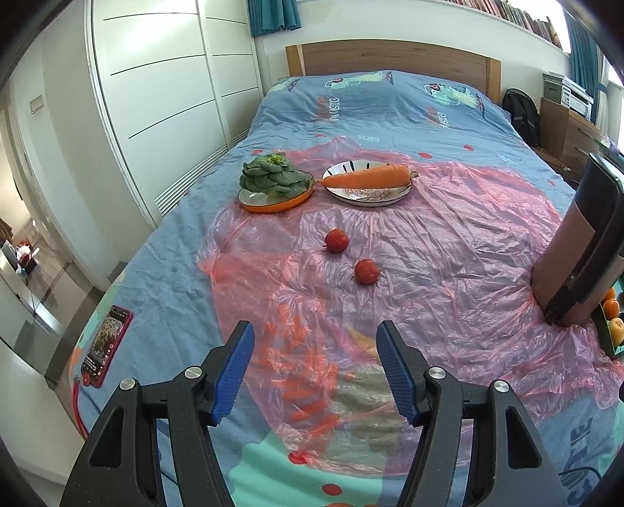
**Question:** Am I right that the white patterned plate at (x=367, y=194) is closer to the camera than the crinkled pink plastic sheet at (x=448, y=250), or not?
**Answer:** No

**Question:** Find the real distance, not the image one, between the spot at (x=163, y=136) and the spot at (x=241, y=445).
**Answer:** Around 1.11 m

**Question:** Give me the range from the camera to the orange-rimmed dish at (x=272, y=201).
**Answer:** Around 0.48 m

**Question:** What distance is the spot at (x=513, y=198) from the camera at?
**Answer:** Around 0.40 m

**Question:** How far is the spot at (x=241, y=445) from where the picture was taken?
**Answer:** Around 0.19 m

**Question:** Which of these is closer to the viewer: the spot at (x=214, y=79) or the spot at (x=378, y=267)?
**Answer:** The spot at (x=378, y=267)

